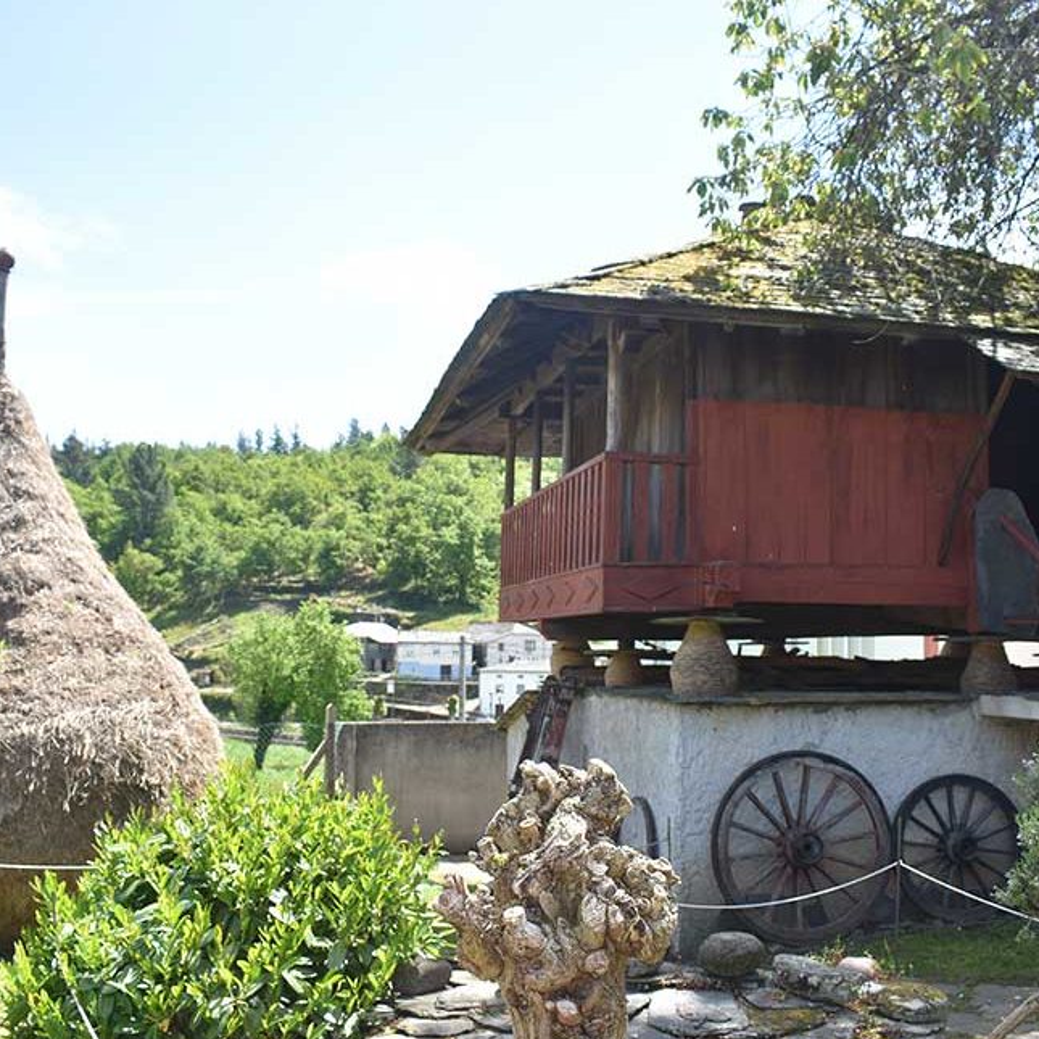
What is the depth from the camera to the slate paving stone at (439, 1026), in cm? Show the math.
Opposite edges: (394, 1027), (474, 1027)
True span across the line of sight ~ 37.1 cm
Span in pixels = 474 - 394 = 80 px
Focal length ~ 1230 px
Depth = focal length * true span / span in pixels = 1230 * 37.1 / 80 = 570.4 cm
